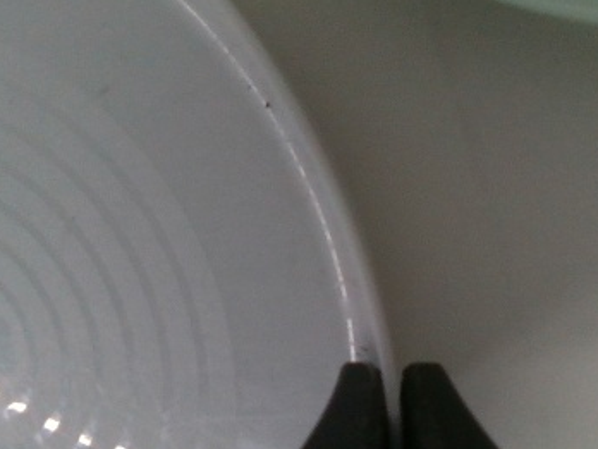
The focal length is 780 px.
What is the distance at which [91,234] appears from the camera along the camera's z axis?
0.142 m

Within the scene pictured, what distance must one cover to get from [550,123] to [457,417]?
4.7 centimetres

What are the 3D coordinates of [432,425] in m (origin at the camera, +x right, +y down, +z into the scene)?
(0.016, 0.025, 0.095)

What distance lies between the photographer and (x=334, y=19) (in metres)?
0.123

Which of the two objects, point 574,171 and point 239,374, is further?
point 239,374

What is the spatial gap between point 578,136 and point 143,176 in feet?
0.237

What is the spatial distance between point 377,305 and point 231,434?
0.120 ft

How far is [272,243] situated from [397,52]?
0.123ft

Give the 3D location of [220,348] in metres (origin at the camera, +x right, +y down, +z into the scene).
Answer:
(-0.014, 0.022, 0.138)

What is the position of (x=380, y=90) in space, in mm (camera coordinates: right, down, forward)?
(13, -21, 123)

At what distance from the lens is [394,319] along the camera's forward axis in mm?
131

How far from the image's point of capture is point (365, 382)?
0.109m

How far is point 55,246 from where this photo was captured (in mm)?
145

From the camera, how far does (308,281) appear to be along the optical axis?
0.131 m

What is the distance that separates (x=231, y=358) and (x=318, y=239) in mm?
27

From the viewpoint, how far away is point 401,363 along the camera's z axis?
5.21 inches

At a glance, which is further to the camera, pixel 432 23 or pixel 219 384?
pixel 219 384

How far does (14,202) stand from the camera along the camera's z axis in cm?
14.6

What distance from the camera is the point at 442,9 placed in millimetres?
117
